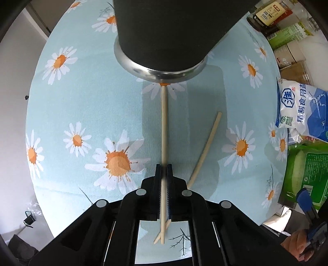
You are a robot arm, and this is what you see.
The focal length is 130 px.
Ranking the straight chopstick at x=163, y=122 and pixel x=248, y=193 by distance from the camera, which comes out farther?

pixel x=248, y=193

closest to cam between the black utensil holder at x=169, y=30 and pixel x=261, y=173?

the black utensil holder at x=169, y=30

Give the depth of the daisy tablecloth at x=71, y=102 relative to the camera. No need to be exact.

11 cm

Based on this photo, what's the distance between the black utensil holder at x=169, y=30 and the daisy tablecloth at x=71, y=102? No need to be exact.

12 cm

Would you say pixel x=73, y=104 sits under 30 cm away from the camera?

yep

